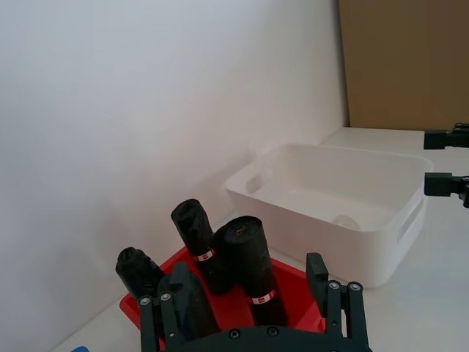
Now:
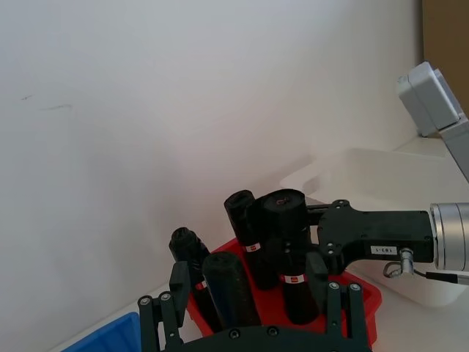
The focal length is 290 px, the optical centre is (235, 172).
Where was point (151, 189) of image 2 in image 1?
[86, 207]
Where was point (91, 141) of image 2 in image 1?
[4, 162]
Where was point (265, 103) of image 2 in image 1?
[202, 105]
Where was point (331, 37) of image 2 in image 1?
[260, 36]
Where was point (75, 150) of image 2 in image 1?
out of view
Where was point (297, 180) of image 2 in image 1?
[239, 182]
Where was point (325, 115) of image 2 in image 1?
[261, 113]
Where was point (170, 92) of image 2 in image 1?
[98, 99]
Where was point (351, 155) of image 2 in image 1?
[288, 151]
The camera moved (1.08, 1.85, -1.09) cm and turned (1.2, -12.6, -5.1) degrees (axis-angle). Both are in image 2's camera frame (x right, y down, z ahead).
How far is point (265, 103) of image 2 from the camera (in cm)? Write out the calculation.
Match in image 1: (202, 105)
Lens distortion: small
With the camera's turn undone = (202, 105) rotated by (-1.2, 12.6, 5.1) degrees = (272, 111)
Parallax in y = 111 - 103 = 8 px, too small to triangulate
Estimated depth ≈ 57.7 cm
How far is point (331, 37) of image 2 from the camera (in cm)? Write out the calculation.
Match in image 1: (260, 36)
Lens distortion: small
With the camera's turn undone = (260, 36) rotated by (-1.2, 12.6, 5.1) degrees = (338, 43)
Parallax in x = 338 - 331 = 7 px, too small to triangulate
Estimated depth ≈ 62.3 cm
